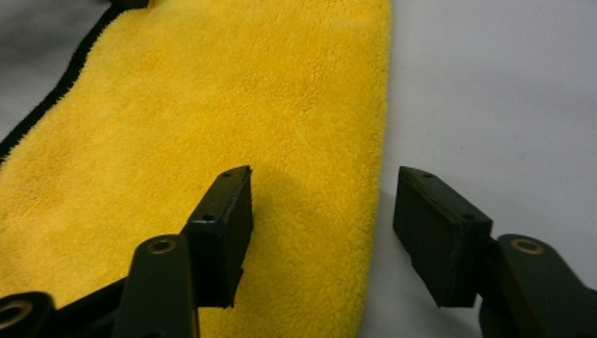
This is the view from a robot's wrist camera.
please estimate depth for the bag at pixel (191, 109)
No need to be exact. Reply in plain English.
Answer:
The camera can't see the bag from here.
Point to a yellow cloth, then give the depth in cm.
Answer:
(211, 106), 12 cm
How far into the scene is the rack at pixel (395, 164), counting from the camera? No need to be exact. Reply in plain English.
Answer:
I can't spot any rack.
